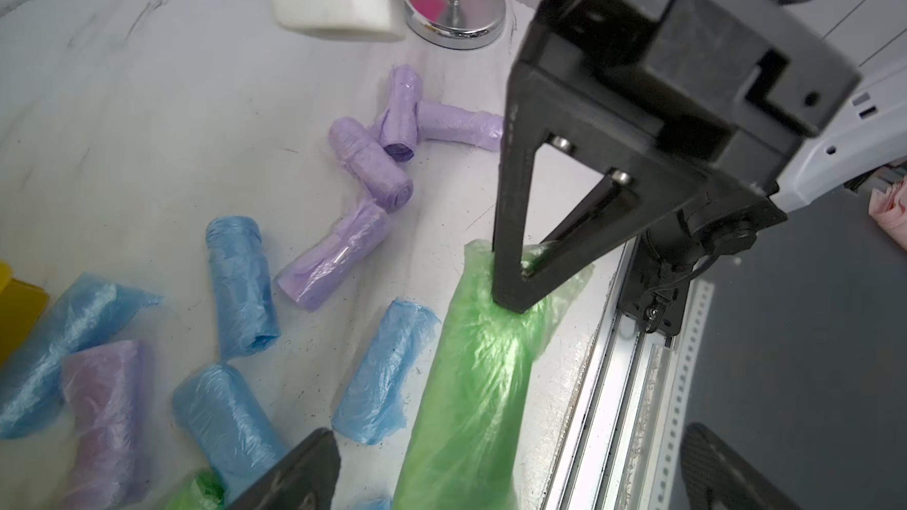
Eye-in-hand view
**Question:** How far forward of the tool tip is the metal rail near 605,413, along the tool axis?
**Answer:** That'd be 16.1 centimeters.

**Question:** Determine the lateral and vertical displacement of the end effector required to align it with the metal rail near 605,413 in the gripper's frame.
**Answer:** Shift 10.0 centimeters right and 19.4 centimeters down.

